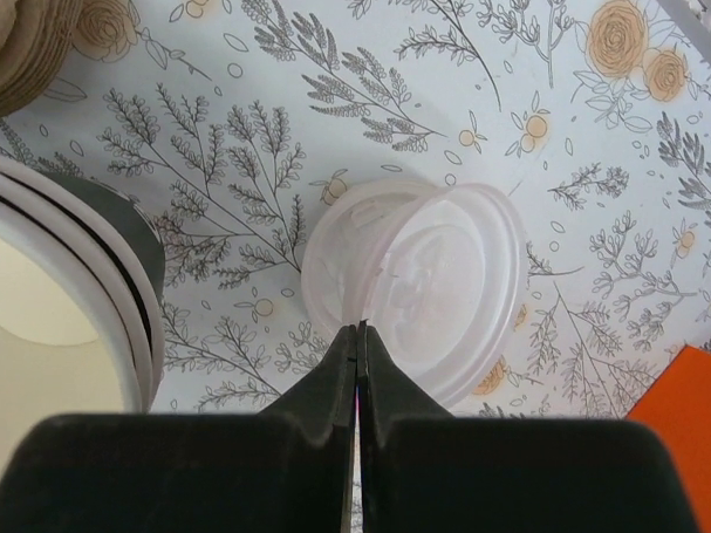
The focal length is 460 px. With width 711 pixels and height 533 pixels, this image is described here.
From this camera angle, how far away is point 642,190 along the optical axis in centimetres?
27.5

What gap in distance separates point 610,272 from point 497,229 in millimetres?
109

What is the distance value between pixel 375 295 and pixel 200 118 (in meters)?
0.110

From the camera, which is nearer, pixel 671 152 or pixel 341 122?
pixel 341 122

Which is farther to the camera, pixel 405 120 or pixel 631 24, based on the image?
pixel 631 24

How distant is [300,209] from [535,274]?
144 mm

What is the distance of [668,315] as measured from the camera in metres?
0.304

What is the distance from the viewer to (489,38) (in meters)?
0.231

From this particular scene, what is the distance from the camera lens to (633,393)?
12.25 inches

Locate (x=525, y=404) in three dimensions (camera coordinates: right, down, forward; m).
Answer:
(0.108, 0.088, 0.288)

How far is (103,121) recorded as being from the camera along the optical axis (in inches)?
7.71

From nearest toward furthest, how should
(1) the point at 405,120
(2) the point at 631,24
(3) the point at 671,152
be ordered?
1. (1) the point at 405,120
2. (2) the point at 631,24
3. (3) the point at 671,152

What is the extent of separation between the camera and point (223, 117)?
207mm

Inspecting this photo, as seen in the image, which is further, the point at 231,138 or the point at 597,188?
the point at 597,188

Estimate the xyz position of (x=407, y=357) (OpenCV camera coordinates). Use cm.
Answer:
(2.4, 4.2, 21.3)

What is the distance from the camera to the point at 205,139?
0.681 feet

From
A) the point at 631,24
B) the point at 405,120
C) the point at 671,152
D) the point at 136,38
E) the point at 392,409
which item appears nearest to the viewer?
the point at 392,409

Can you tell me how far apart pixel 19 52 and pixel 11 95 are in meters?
0.016

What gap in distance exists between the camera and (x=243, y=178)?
0.215 meters

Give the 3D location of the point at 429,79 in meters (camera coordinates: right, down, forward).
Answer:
(0.036, -0.092, 0.227)

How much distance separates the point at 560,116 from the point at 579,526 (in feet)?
0.859

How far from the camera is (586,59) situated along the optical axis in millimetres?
247

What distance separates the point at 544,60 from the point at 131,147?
0.208m
